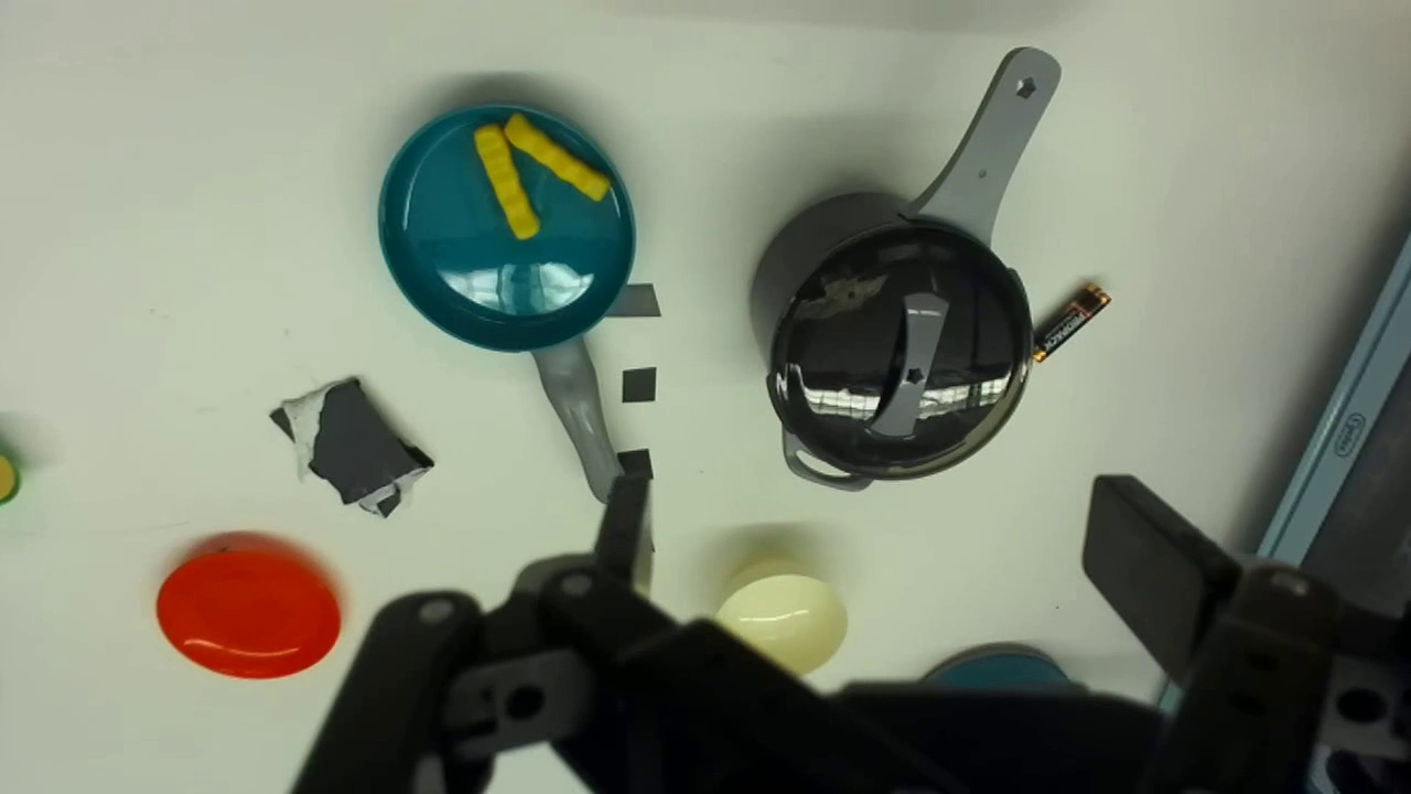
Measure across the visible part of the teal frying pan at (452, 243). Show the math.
True size ≈ 10.0 cm
Edge pixels: (480, 346), (629, 203)
Size in the image = sqrt((629 - 480)^2 + (346 - 203)^2) = 207 px
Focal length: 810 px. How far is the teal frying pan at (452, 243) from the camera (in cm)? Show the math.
Distance = focal length * true size / size in the image = 810 * 10.0 / 207 = 39.1 cm
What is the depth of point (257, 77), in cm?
34.8
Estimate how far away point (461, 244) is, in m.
0.387
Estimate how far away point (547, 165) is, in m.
0.366
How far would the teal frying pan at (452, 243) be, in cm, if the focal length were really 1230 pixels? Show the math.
Distance = focal length * true size / size in the image = 1230 * 10.0 / 207 = 59.4 cm
